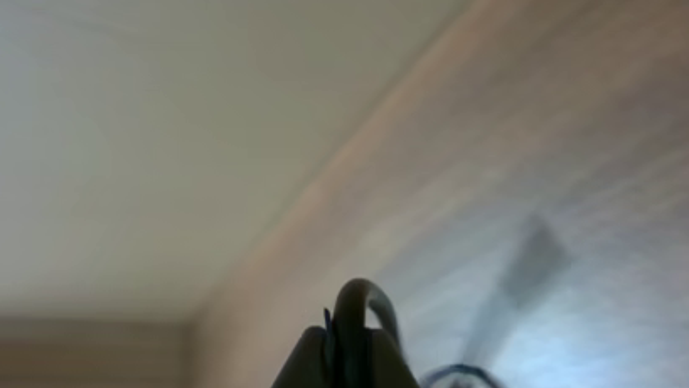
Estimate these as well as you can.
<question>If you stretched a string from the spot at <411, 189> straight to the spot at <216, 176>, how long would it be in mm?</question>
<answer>~301 mm</answer>
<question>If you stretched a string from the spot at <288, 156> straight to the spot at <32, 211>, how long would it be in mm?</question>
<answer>~363 mm</answer>
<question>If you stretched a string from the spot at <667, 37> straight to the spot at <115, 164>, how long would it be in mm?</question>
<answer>~599 mm</answer>
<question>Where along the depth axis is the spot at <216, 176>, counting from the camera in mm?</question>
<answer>~727 mm</answer>
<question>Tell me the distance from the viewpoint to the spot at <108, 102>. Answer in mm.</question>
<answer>~576 mm</answer>
